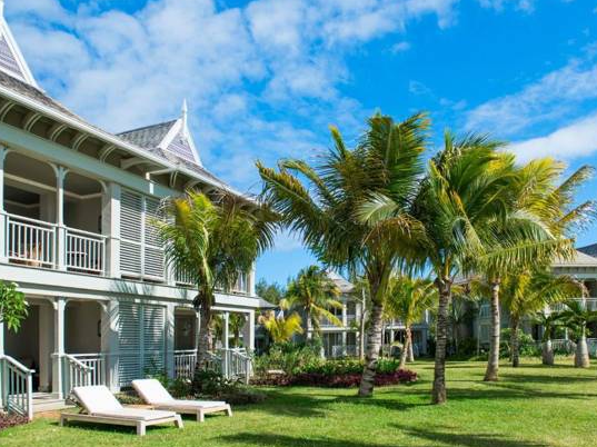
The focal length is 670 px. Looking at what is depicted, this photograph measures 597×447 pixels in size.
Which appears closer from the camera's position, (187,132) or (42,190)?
(42,190)

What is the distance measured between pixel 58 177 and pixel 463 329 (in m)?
42.2

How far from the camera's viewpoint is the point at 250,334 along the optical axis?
24261 mm

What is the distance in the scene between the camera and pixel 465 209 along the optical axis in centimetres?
1460

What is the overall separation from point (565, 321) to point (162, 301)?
2130cm

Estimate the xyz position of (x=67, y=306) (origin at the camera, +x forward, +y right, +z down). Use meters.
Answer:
(19.22, -6.58, 2.36)

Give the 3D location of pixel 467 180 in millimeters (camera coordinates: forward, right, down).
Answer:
(14421, 3637, -921)

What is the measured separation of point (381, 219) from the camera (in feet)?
46.3

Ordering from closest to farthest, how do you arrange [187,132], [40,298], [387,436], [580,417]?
[387,436] → [580,417] → [40,298] → [187,132]

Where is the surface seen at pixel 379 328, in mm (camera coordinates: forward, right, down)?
(16172, 1956, 2531)

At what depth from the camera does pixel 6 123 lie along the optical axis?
13.9 metres

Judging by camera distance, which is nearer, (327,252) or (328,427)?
(328,427)

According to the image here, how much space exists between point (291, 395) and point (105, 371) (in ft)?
15.9

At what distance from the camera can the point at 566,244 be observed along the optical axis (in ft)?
55.0

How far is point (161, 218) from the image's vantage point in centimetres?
1917

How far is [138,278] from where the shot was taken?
18285mm

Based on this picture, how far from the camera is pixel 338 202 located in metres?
16.0

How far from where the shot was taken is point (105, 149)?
16.6m

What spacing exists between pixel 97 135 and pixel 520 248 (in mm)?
9972

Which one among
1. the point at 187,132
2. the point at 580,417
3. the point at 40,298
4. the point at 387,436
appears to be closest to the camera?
the point at 387,436

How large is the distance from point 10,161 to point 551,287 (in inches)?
832

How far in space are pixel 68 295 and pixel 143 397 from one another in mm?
3318

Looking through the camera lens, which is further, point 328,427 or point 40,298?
point 40,298
